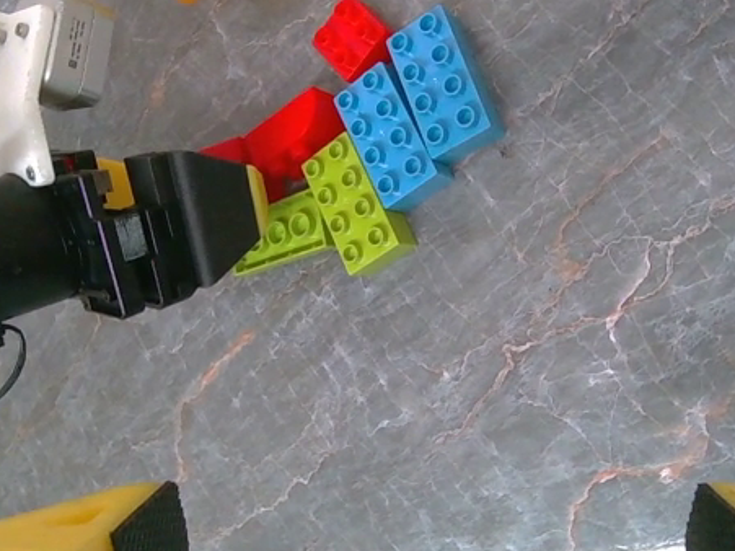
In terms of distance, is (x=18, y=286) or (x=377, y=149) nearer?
(x=18, y=286)

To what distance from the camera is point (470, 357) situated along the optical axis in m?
0.296

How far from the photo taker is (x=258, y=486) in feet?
1.205

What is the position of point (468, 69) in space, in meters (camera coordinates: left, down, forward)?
(-0.045, -0.091, 0.279)

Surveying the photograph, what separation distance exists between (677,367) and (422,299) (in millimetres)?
119

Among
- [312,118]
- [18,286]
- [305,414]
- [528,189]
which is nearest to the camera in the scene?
[18,286]

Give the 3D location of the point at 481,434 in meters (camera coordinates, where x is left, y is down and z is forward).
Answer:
(-0.053, 0.074, 0.293)

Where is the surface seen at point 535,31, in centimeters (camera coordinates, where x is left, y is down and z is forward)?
(-7.5, -11.0, 27.9)

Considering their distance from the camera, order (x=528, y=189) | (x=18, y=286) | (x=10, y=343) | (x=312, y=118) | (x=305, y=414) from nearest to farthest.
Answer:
(x=18, y=286), (x=528, y=189), (x=312, y=118), (x=305, y=414), (x=10, y=343)

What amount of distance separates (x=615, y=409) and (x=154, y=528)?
218 mm

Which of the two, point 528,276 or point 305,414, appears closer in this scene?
point 528,276

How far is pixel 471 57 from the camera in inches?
11.35

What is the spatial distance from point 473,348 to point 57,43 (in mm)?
215

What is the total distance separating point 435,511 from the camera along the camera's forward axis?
1.004 feet

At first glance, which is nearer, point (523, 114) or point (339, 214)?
point (523, 114)

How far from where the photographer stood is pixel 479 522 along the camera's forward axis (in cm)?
29.3

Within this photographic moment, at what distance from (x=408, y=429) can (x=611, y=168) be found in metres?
0.156

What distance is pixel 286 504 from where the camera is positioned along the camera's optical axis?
14.05 inches

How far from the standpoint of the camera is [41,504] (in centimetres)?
48.0

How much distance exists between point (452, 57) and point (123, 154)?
249 mm

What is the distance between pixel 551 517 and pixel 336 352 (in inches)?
5.26

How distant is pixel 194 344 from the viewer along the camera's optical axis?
1.297ft

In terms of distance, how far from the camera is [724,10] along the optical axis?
0.236 meters
